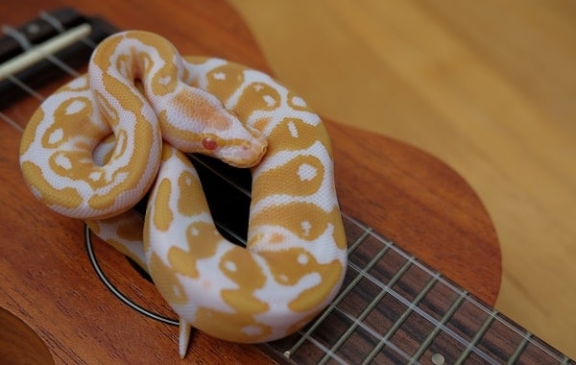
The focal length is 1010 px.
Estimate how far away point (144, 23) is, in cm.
42.1
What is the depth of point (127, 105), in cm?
30.8
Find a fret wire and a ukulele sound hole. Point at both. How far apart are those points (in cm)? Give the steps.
Fret wire: at (335, 302), depth ≈ 30.6 cm
Ukulele sound hole: at (219, 199), depth ≈ 32.7 cm
Difference in the image plane ≈ 4.8 cm
Depth difference = 32.7 - 30.6 = 2.1 cm
Total distance = √(difference in the image plane² + depth difference²) = √(4.8² + 2.1²) = 5.2 cm
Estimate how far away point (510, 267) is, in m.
0.38
